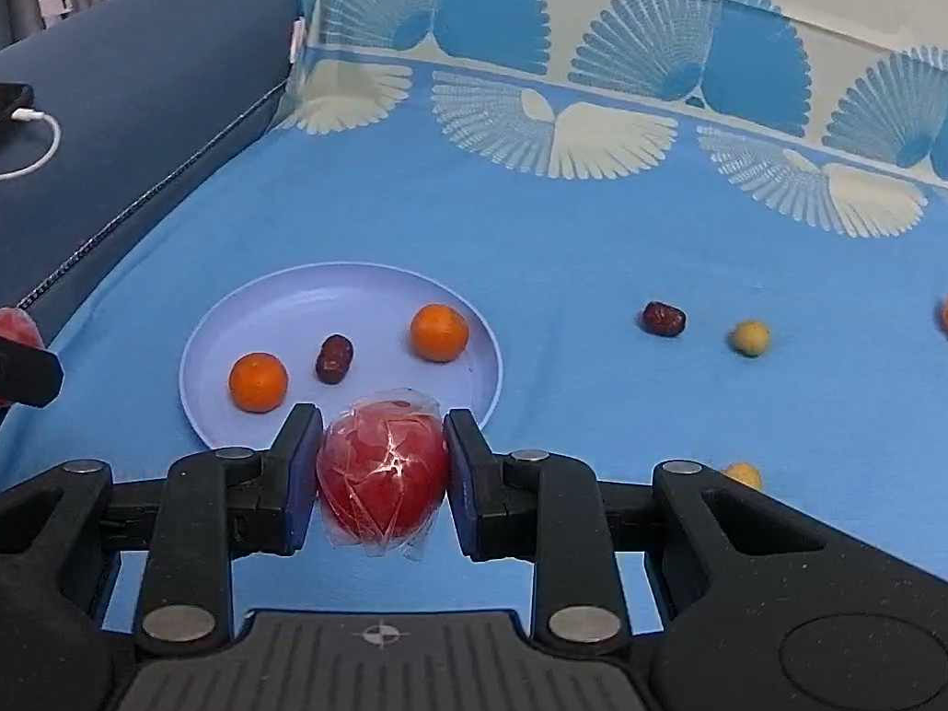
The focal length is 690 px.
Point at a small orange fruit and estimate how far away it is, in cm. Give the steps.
Location: (259, 378)
Endpoints: (258, 353), (258, 413)
Size in the image = 413 - 353 = 60 px
Physical size ≈ 3.6 cm
Depth = focal length * physical size / size in the image = 690 * 3.6 / 60 = 41.4 cm
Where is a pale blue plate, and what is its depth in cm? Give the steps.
Location: (284, 315)
Endpoints: (180, 367), (494, 335)
Size in the image = sqrt((494 - 180)^2 + (367 - 335)^2) = 316 px
Physical size ≈ 20.1 cm
Depth = focal length * physical size / size in the image = 690 * 20.1 / 316 = 43.9 cm
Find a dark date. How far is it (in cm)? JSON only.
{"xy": [335, 357], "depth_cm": 42.9}
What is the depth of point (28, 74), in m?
0.488
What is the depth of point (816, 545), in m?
0.066
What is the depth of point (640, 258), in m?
0.536
